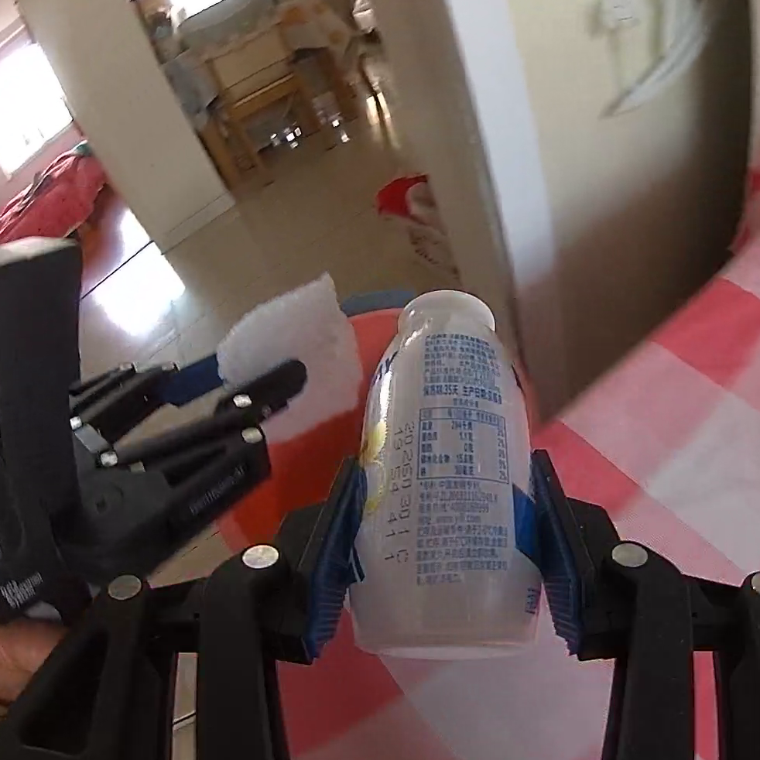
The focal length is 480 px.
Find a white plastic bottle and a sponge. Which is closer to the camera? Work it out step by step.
White plastic bottle: pixel (446, 555), depth ≈ 8.4 cm
Sponge: pixel (304, 324), depth ≈ 22.7 cm
Compare the depths: 8.4 < 22.7
Closer: white plastic bottle
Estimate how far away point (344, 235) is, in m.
1.543
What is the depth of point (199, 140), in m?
1.814
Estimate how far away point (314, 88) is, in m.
2.096
